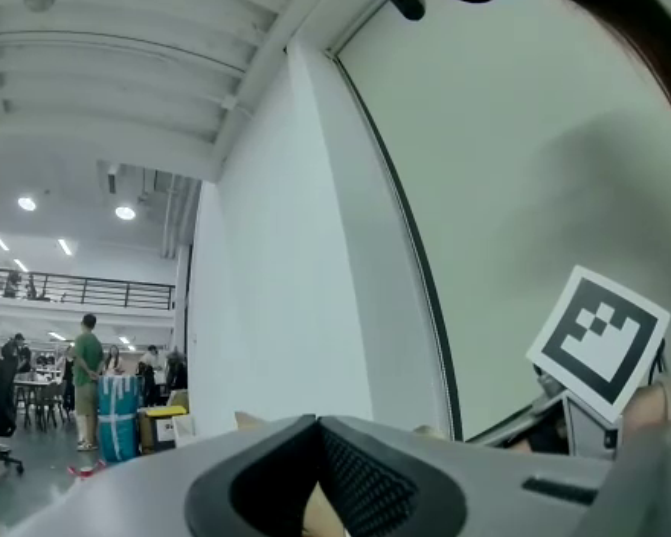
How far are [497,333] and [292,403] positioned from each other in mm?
452

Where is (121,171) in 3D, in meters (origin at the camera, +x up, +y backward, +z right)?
(2.316, -3.731, -4.522)

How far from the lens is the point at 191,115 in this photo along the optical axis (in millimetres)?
1486

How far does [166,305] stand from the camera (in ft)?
17.136

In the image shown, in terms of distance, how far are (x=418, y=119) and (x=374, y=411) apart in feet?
2.465

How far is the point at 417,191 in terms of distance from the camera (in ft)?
1.928

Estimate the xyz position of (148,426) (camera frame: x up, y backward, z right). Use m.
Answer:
(-1.539, -1.548, -1.896)

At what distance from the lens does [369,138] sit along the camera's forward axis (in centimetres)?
73.0

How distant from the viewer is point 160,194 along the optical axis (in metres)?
5.168

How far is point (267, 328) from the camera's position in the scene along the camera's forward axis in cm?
61.0

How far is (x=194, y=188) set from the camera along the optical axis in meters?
4.822

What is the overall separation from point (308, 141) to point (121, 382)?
273.5 centimetres

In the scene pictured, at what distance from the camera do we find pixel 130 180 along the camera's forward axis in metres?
4.203

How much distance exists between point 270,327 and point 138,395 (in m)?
2.507

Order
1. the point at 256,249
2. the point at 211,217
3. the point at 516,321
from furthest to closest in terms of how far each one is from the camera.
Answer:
the point at 211,217
the point at 256,249
the point at 516,321

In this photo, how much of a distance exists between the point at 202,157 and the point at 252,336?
171.9 cm

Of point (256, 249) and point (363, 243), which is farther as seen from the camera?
point (256, 249)

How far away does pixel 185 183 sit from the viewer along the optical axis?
16.099ft

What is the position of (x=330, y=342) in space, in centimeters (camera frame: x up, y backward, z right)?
(-12.8, -38.5, -0.8)

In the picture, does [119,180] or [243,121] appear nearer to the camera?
[243,121]

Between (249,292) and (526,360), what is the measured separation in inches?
31.14

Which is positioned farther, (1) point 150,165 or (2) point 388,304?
(1) point 150,165

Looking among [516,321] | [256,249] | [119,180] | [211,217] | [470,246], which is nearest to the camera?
[516,321]
